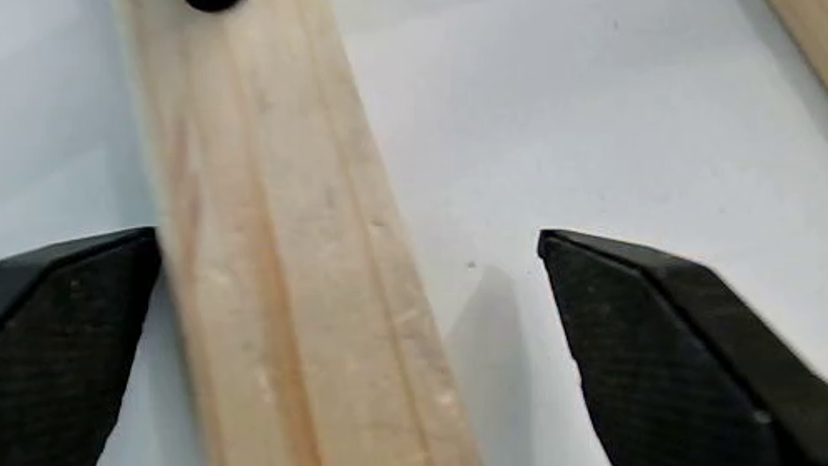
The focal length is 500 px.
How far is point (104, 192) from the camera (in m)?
0.104
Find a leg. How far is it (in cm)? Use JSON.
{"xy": [285, 272], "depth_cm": 8.1}
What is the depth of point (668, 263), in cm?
6.9
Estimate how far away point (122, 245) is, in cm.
8.3
